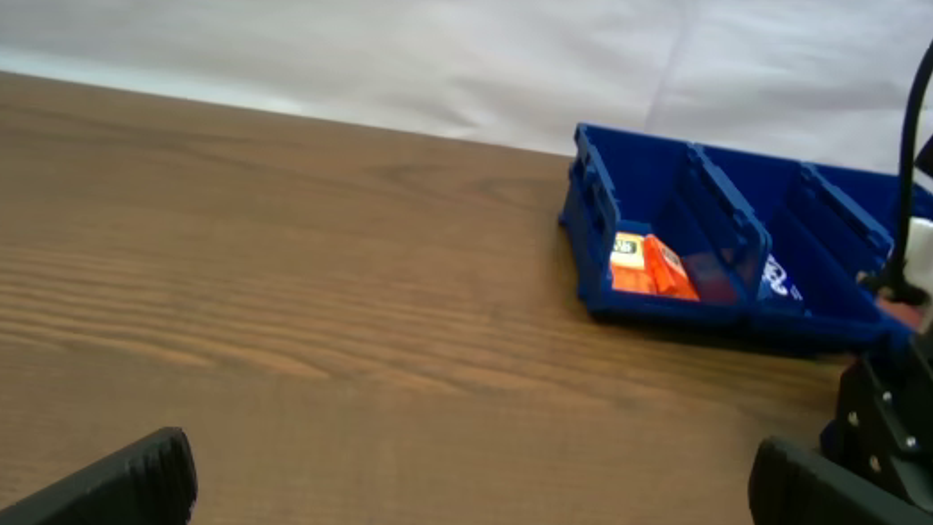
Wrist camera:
- If I wanted my jaws lined up with the tray located at x=589, y=238, how far would I slide sideways, in inches? Round it.
- Should be 3 inches to the right.
- How far should the end effector advance along its axis to be level with the tray located at x=589, y=238, in inches? Round it.
- The tray located at x=589, y=238: 12 inches.
- What distance lies between the orange packs located at x=652, y=268 and the tips of the gripper, in inches? Round it.
- 13 inches, roughly.
